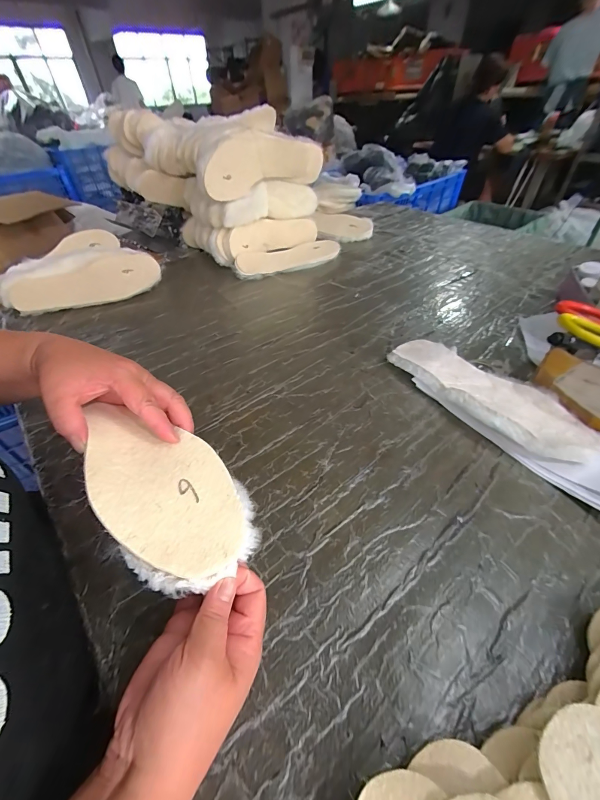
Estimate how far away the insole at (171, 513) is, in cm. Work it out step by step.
Edge pixels: (89, 404), (207, 591)
Actual size ≈ 18.8 cm
Size in pixels = √((207 − 89)² + (591 − 404)²) = 221 px
Focal length ≈ 320 px
Depth = focal length × actual size ÷ size in pixels = 320 × 18.8 ÷ 221 = 27.2 cm
